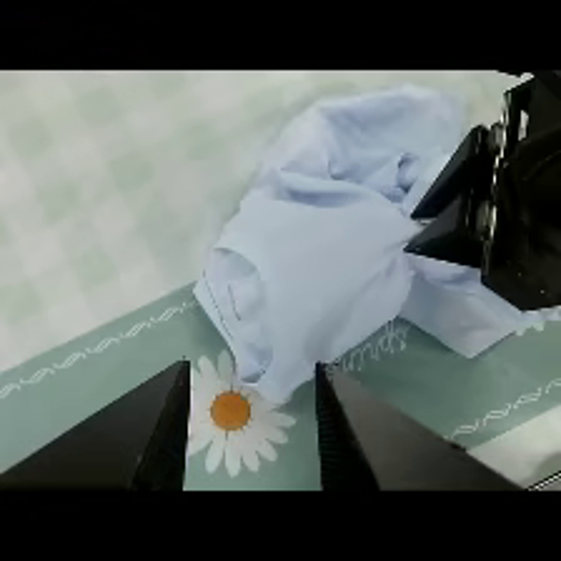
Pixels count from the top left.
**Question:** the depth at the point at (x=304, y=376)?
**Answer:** 554 millimeters

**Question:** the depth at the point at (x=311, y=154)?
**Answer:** 620 millimeters

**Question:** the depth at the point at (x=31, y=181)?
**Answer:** 610 millimeters

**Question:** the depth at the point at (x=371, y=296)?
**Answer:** 555 millimeters

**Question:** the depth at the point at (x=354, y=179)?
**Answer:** 618 millimeters

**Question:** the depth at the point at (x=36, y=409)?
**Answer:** 576 millimeters

